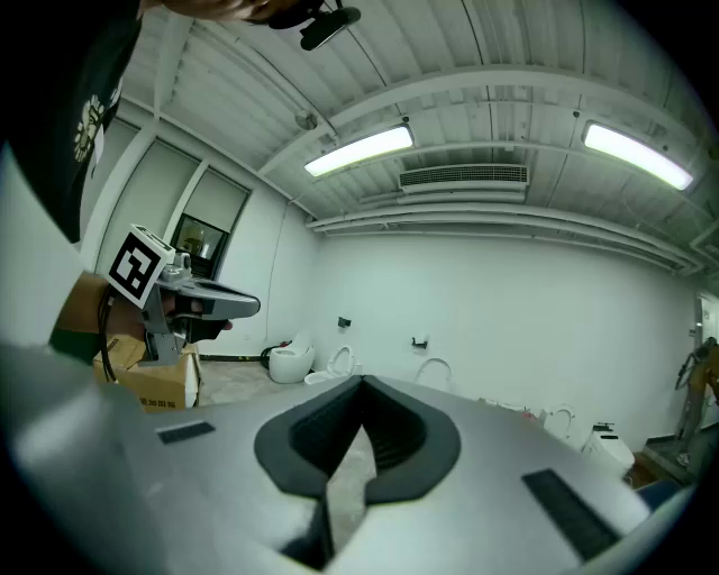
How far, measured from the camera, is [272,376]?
6.767ft

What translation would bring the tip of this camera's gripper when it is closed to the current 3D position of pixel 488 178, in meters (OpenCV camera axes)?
(1.165, -1.108, 1.067)

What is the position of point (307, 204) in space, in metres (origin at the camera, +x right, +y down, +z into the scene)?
(-0.961, -1.526, 2.693)

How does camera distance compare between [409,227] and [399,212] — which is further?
[409,227]

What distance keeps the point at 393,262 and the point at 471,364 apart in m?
1.631

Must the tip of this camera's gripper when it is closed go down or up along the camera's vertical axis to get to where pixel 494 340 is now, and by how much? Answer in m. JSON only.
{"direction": "down", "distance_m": 0.464}

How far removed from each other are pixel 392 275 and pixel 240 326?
2.418 meters

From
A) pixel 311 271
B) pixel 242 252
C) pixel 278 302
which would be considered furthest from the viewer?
pixel 311 271

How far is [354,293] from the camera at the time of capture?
8.590 feet

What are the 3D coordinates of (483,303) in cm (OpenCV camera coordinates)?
(134.9, 12.8, 165.3)

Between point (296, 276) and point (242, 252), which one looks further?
point (296, 276)

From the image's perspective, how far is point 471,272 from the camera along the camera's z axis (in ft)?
5.896

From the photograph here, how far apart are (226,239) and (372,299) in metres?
2.362

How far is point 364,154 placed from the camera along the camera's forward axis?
128.8 centimetres

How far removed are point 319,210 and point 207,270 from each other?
6.929 ft

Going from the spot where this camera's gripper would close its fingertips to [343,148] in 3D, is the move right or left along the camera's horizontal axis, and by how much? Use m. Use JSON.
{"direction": "left", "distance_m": 0.167}

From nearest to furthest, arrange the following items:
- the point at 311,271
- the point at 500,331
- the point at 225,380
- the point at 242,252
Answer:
the point at 500,331, the point at 225,380, the point at 242,252, the point at 311,271

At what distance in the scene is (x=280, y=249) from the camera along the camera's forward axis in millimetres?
2663

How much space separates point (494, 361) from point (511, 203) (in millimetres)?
1621

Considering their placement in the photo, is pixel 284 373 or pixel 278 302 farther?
pixel 278 302

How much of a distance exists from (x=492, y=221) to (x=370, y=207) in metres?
1.585

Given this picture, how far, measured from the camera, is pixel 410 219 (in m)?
2.017

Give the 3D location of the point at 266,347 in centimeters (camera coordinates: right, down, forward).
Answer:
(-165.1, 95.7, 263.4)

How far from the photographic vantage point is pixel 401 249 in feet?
7.749

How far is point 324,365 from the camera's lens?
8.557ft

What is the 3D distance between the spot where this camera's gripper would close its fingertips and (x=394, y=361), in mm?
2143

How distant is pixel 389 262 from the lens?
7.967ft
